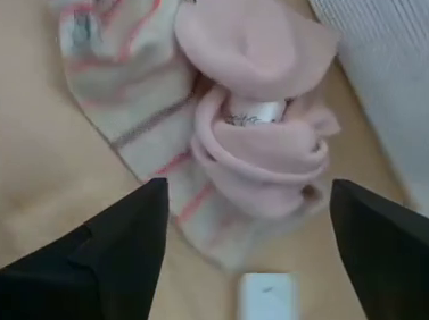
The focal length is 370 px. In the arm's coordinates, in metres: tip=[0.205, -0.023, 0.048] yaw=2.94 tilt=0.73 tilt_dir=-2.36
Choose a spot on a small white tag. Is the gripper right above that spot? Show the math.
Small white tag: pixel (263, 303)
Going straight down, the gripper lands at: (174, 201)
Gap right in the picture ≈ 0.049 m
Gap up in the picture ≈ -0.049 m
Picture right, in the arm's axes = (cos(yaw), sin(yaw)) = (cos(2.94), sin(2.94)) = (-0.980, 0.200)
Picture up, in the arm's axes = (-sin(yaw), cos(yaw)) = (-0.200, -0.980)
Move = gap right × picture right + gap up × picture up = 0.049 × (-0.980, 0.200) + (-0.049) × (-0.200, -0.980) = (-0.038, 0.058) m
New position = tip + move = (0.205, -0.023) + (-0.038, 0.058) = (0.167, 0.035) m
Distance to move = √((-0.038)² + 0.058²) = 0.069 m
Lined up (within 0.02 m)? 0.069 ≥ 0.02, so no
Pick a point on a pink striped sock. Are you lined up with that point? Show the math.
Pink striped sock: pixel (144, 106)
Going straight down, the gripper lands at: (174, 201)
Gap right in the picture ≈ -0.018 m
Gap up in the picture ≈ 0.041 m
Picture right, in the arm's axes = (cos(yaw), sin(yaw)) = (cos(2.94), sin(2.94)) = (-0.980, 0.200)
Picture up, in the arm's axes = (-sin(yaw), cos(yaw)) = (-0.200, -0.980)
Move = gap right × picture right + gap up × picture up = -0.018 × (-0.980, 0.200) + 0.041 × (-0.200, -0.980) = (0.009, -0.044) m
New position = tip + move = (0.205, -0.023) + (0.009, -0.044) = (0.214, -0.067) m
Distance to move = √(0.009² + (-0.044)²) = 0.045 m
Lined up (within 0.02 m)? 0.045 ≥ 0.02, so no
